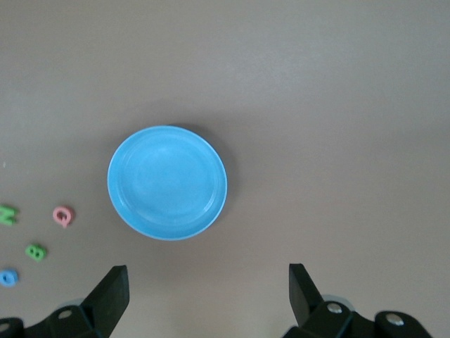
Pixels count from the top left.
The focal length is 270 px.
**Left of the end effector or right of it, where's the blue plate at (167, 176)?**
left

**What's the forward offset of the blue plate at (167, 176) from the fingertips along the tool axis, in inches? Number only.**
12.1

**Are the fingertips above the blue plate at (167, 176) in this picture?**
no

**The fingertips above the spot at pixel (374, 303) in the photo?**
yes

